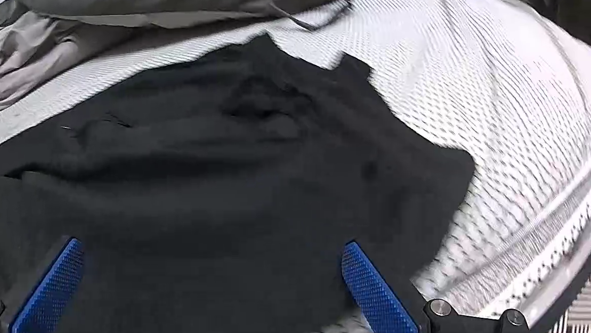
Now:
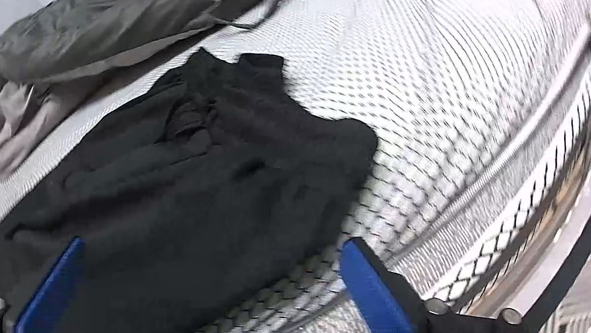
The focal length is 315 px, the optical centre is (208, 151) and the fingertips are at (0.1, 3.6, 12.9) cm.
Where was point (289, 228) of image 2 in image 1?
[401, 239]
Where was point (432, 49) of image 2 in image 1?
[499, 105]
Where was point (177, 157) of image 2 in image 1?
[252, 136]
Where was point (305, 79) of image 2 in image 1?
[386, 97]
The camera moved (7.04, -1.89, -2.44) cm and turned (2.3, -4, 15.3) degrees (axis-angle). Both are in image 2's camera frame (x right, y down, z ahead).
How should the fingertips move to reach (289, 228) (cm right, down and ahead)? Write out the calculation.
Match in image 1: (401, 239)
Lens distortion: too large to triangulate
Depth ≈ 13.7 cm
Right of the camera ≈ 3.7 cm
Down from the camera ≈ 3.5 cm
From the fingertips = (right, down, depth) − fingertips = (3.7, 3.5, 13.7) − (0.1, 3.6, 12.9) = (3.6, -0.1, 0.8) cm
Would the fingertips close on that exact spot? maybe
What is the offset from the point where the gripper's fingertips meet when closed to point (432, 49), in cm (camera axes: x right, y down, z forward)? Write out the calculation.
Match in image 1: (499, 105)
Lens distortion: too large to triangulate
Depth ≈ 19.3 cm
Right of the camera ≈ 17.7 cm
Down from the camera ≈ -8.0 cm
From the fingertips = (right, down, depth) − fingertips = (17.7, -8.0, 19.3) − (0.1, 3.6, 12.9) = (17.6, -11.6, 6.4) cm
Would the fingertips close on that exact spot? no
